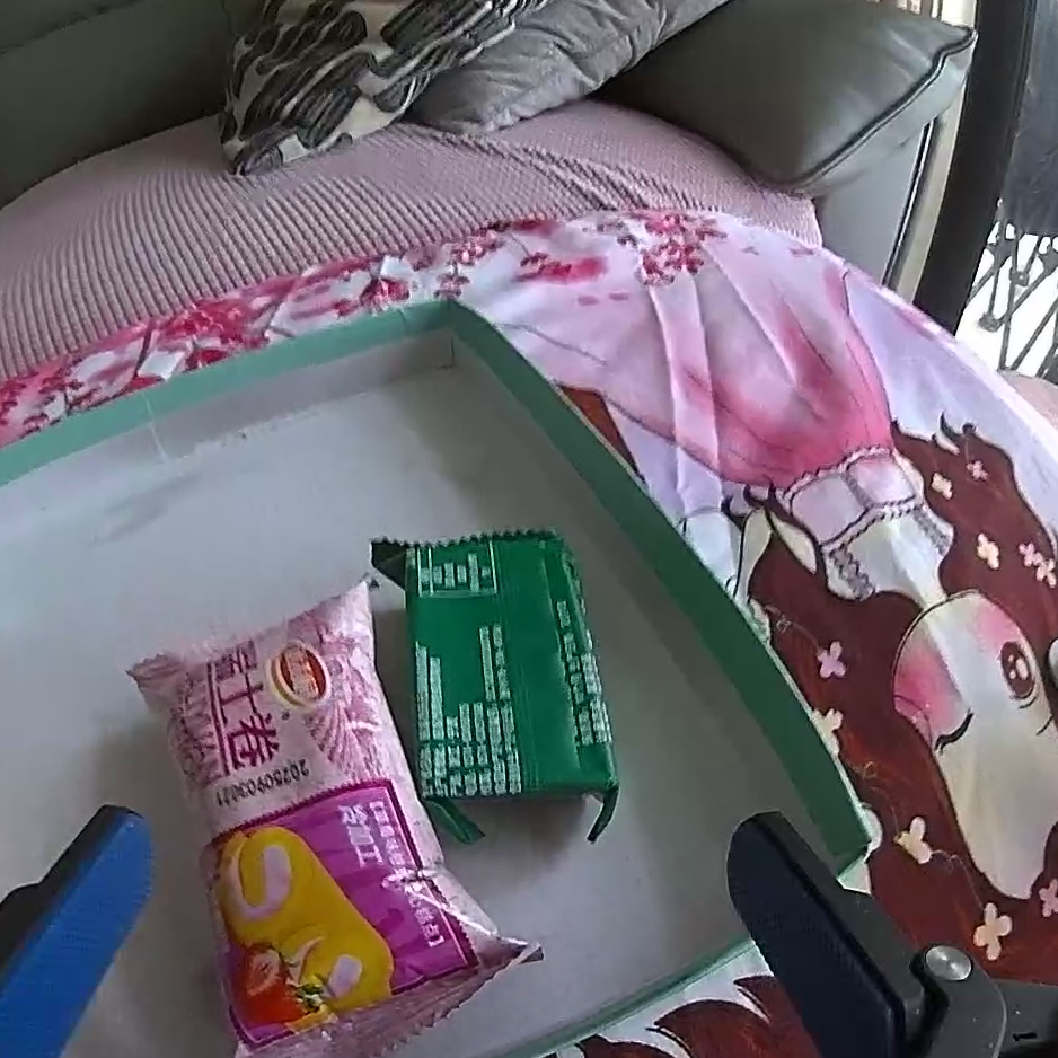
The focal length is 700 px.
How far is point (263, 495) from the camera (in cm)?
23.1
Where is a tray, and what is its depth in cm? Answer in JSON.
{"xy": [219, 499], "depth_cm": 23.2}
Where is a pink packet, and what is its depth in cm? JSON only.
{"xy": [351, 941], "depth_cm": 11.0}
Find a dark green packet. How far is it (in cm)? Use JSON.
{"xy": [513, 717], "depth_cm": 14.4}
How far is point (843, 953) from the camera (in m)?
0.068
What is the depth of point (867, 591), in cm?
18.3
